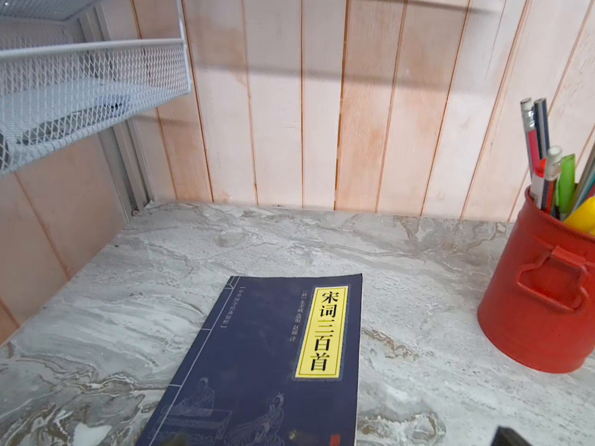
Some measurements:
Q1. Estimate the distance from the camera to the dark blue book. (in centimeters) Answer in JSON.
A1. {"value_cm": 20.0}

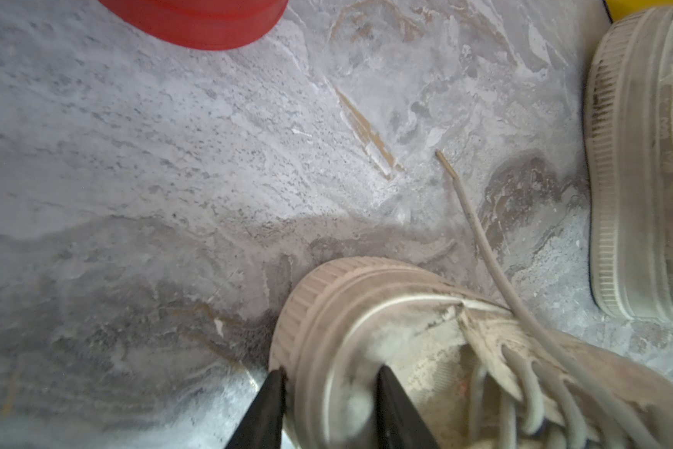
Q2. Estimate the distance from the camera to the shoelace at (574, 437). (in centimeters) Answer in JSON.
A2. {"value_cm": 9.0}

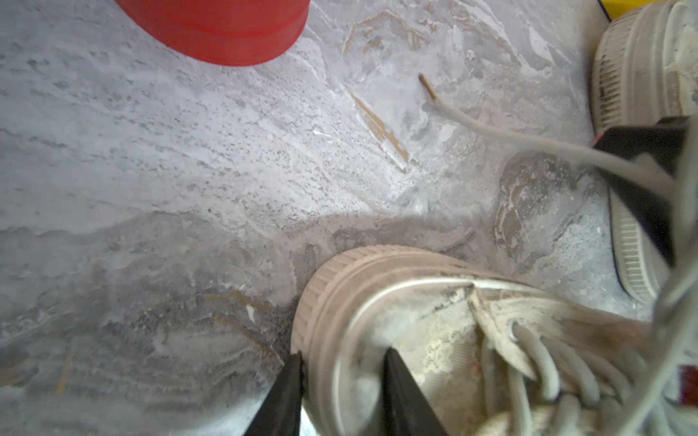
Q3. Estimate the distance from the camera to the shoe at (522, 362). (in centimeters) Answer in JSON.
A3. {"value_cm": 10.0}

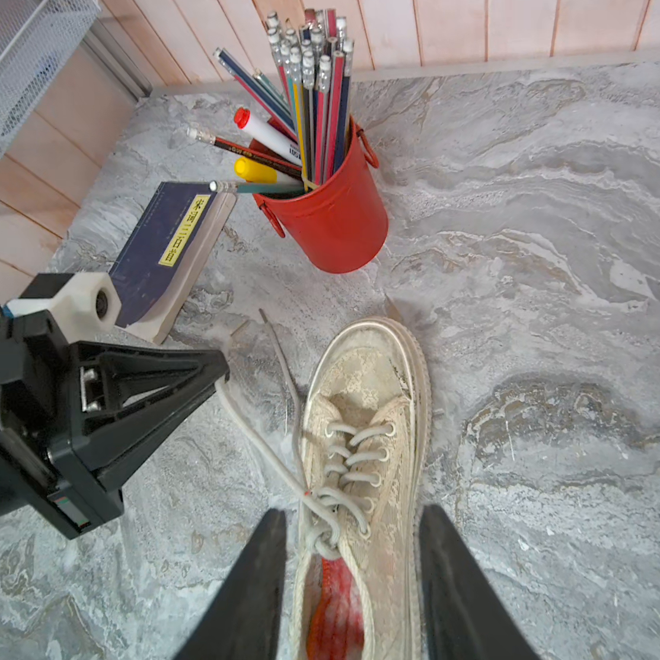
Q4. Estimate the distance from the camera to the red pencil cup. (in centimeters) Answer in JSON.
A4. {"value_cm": 33.0}

